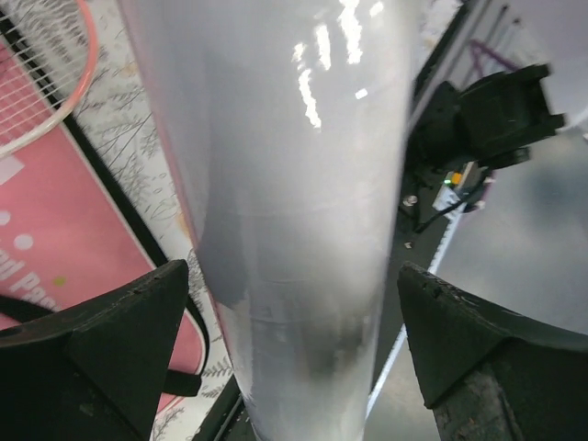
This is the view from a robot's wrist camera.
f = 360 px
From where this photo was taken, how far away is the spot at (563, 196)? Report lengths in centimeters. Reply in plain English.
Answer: The camera is separated from the spot at (563, 196) by 56.3 cm.
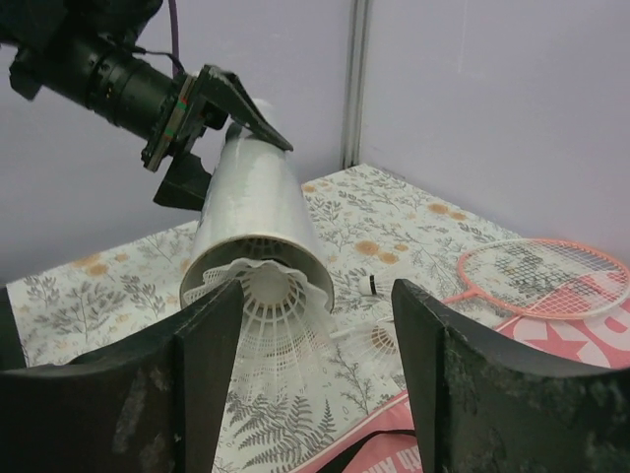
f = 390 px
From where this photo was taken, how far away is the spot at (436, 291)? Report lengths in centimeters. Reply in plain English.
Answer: The camera is separated from the spot at (436, 291) by 54.1 cm.
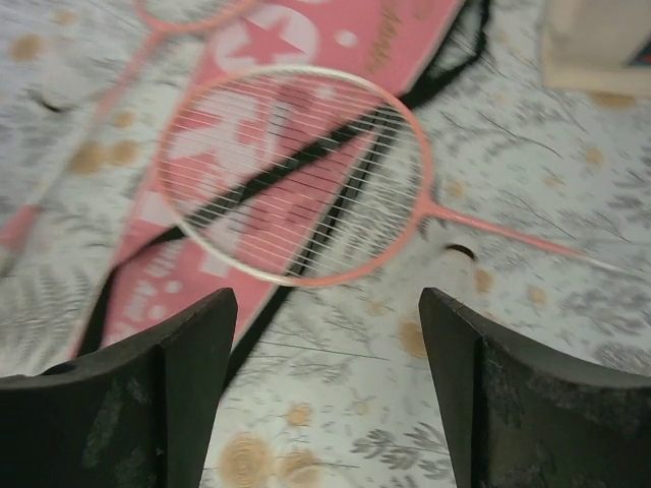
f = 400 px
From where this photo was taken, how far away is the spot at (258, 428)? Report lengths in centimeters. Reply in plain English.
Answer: The camera is separated from the spot at (258, 428) by 30.5 cm.
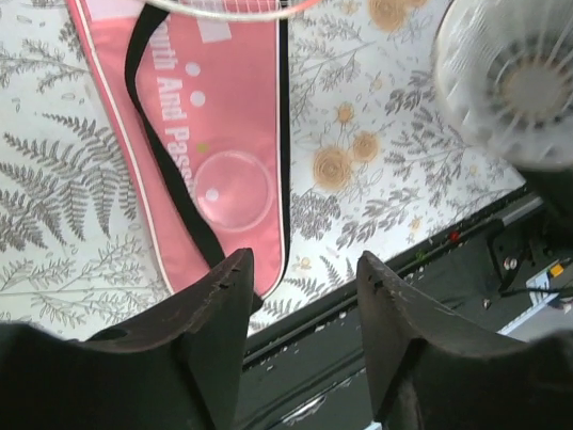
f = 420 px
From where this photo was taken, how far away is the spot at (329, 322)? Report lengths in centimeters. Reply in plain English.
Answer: The camera is separated from the spot at (329, 322) by 40.0 cm.
